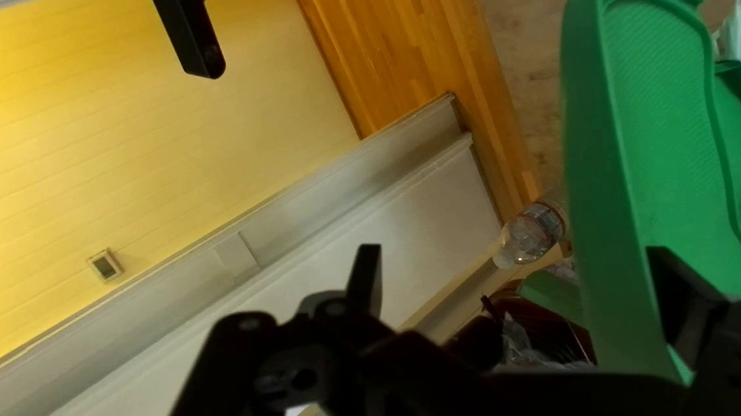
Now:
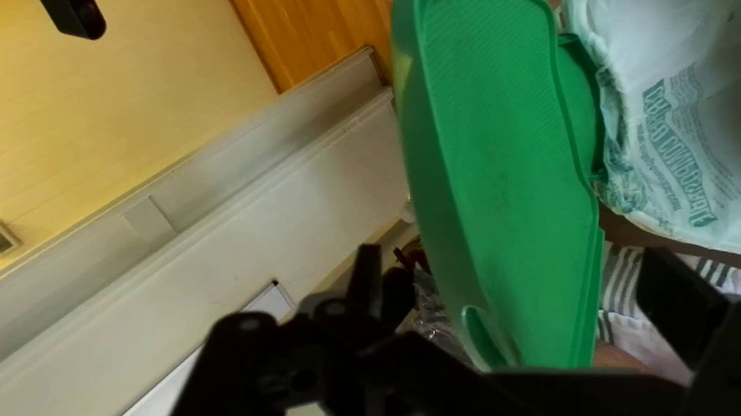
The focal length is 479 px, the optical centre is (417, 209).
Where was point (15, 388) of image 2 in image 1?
[105, 410]
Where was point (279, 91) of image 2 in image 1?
[361, 137]
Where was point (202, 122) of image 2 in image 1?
[289, 164]
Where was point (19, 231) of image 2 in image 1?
[123, 260]
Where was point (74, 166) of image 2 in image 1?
[174, 202]
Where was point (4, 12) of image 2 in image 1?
[131, 65]
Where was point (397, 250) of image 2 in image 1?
[484, 298]
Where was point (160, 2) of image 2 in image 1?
[260, 55]
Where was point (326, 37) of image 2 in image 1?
[409, 85]
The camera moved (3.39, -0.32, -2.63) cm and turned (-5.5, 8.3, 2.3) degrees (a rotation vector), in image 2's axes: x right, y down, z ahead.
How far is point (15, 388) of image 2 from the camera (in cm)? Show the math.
Match in image 1: (105, 410)
Lens distortion: small
Without the rotation = (105, 410) rotated by (5.5, -8.3, -2.3) degrees = (19, 391)
Shift in x = 19 - 15 = 4 px, too small to triangulate
Depth: about 136.5 cm
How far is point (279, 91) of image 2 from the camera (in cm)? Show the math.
Match in image 1: (361, 137)
Lens distortion: small
Without the rotation = (361, 137) rotated by (5.5, -8.3, -2.3) degrees = (283, 90)
Shift in x = 283 - 279 = 4 px, too small to triangulate
Depth: about 301.4 cm
